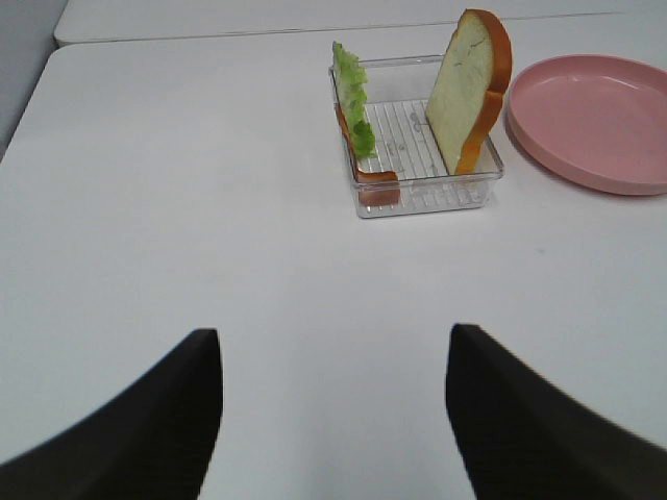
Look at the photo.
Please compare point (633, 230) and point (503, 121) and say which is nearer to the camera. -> Point (633, 230).
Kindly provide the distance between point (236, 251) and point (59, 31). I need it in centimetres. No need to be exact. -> 46cm.
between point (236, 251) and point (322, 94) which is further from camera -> Point (322, 94).
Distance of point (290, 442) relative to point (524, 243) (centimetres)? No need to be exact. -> 26cm.
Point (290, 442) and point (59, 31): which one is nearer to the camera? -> Point (290, 442).
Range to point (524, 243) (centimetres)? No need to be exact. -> 46cm.
